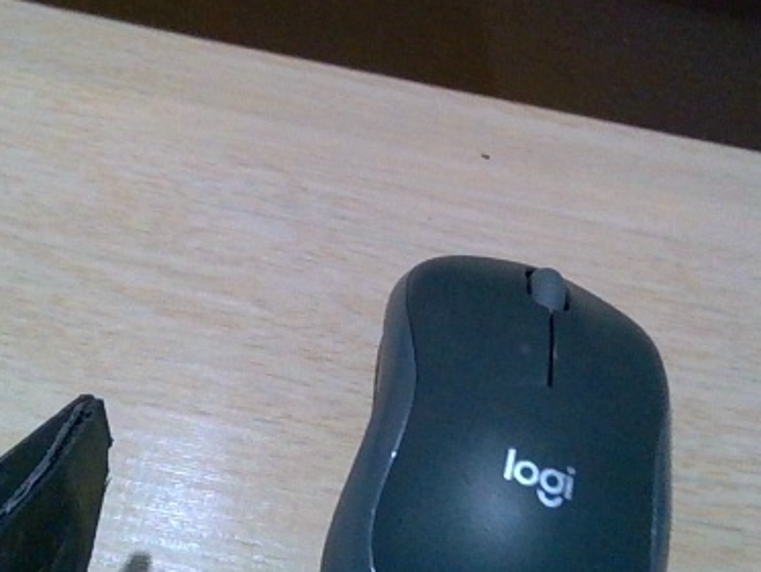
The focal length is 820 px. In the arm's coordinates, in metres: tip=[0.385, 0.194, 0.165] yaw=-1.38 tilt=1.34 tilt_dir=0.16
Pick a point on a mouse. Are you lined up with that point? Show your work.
Mouse: at (511, 503)
Spot straight below the gripper: (385, 545)
Error right in the picture ≈ 0.018 m
Error up in the picture ≈ 0.006 m
Picture right, in the arm's axes = (cos(yaw), sin(yaw)) = (cos(-1.38), sin(-1.38)) = (0.190, -0.982)
Picture up, in the arm's axes = (-sin(yaw), cos(yaw)) = (0.982, 0.190)
Move = error right · picture right + error up · picture up = 0.018 · (0.190, -0.982) + 0.006 · (0.982, 0.190) = (0.009, -0.017) m
Target = tip + move = (0.385, 0.194) + (0.009, -0.017) = (0.394, 0.177) m
Length of the move = √(0.009² + (-0.017)²) = 0.019 m
Lined up (within 0.02 m)? 0.019 < 0.02, so yes
